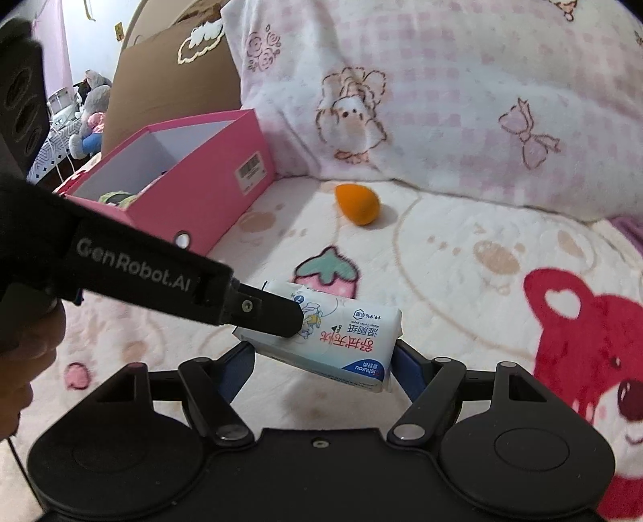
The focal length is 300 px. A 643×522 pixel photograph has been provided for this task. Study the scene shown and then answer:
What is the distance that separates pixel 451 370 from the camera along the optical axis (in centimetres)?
8.8

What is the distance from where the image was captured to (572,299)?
7.65 inches

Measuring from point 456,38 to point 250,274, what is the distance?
35.4cm

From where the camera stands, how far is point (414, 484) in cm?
4.1

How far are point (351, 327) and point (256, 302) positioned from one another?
0.044 metres

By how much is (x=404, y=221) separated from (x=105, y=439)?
0.300 m

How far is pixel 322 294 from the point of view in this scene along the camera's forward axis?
14.3cm

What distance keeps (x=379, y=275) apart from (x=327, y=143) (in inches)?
7.40

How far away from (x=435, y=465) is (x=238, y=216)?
1.163 ft

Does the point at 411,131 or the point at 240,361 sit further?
the point at 411,131

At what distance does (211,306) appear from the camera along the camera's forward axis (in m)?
0.081

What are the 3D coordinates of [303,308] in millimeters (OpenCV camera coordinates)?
(-8, 15, 139)

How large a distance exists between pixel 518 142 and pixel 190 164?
1.122 ft

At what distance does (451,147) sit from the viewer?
0.281 meters

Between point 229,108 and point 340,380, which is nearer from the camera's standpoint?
point 340,380

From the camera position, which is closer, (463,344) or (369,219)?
(463,344)

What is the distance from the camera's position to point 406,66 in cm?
27.2

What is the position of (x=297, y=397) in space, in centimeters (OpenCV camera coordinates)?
(-1.6, 8.5, 19.9)

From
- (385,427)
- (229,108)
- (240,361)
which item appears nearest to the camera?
(240,361)

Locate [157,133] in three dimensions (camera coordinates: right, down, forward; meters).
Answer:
(-0.295, -0.261, 0.439)

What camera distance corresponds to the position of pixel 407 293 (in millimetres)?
243

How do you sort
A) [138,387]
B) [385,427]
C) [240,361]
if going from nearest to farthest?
[138,387] → [240,361] → [385,427]

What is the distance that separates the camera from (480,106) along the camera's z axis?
24.7 cm
